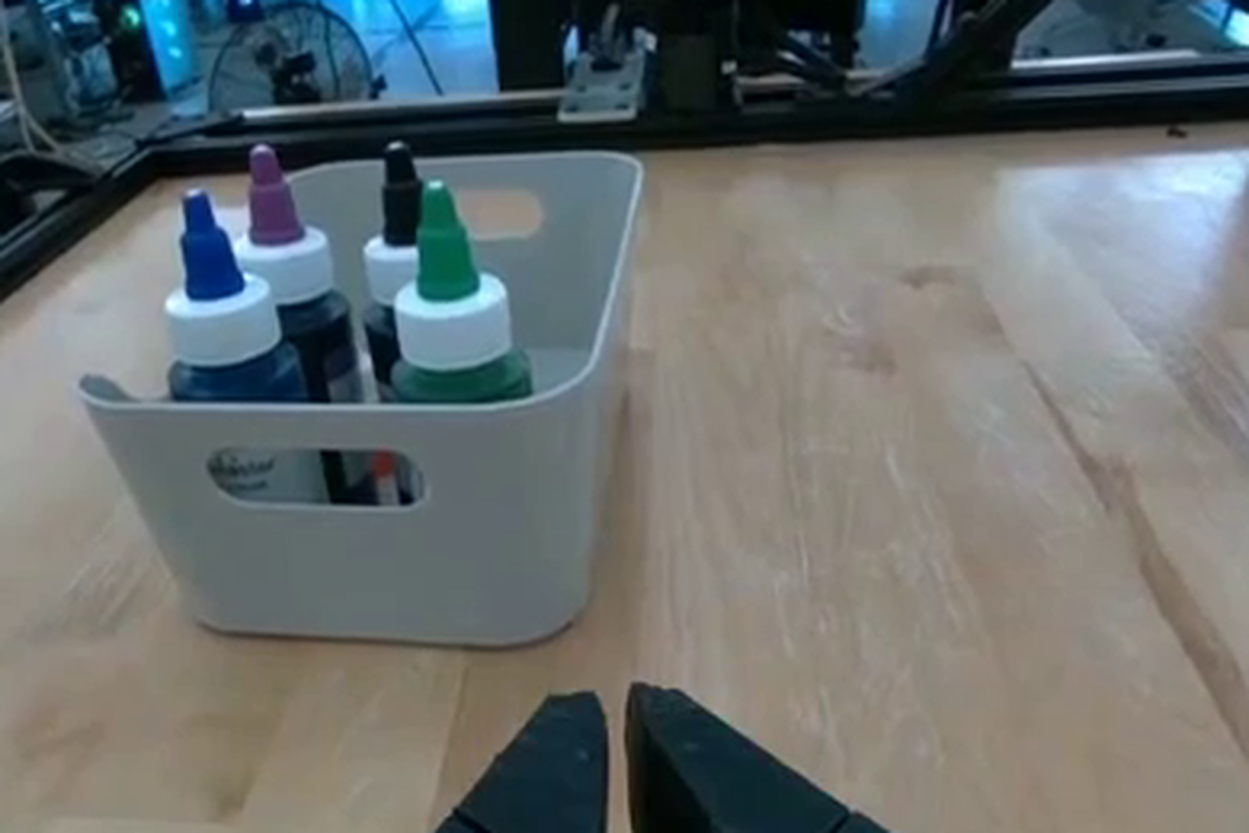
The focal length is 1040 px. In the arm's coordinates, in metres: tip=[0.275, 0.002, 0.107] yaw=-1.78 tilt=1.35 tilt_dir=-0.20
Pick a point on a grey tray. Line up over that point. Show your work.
Grey tray: at (533, 427)
Going straight down, the gripper lands: below the image
Error right in the image ~ -0.007 m
Error up in the image ~ 0.133 m
Image right, in the arm's axes = (cos(yaw), sin(yaw)) = (cos(-1.78), sin(-1.78)) = (-0.208, -0.978)
Image up, in the arm's axes = (-sin(yaw), cos(yaw)) = (0.978, -0.208)
Move = error right * image right + error up * image up = -0.007 * (-0.208, -0.978) + 0.133 * (0.978, -0.208) = (0.132, -0.021) m
Target = tip + move = (0.275, 0.002) + (0.132, -0.021) = (0.407, -0.019) m
Length of the move = sqrt(0.132**2 + (-0.021)**2) = 0.134 m
Lined up to begin with (within 0.02 m)? 0.134 >= 0.02, so no
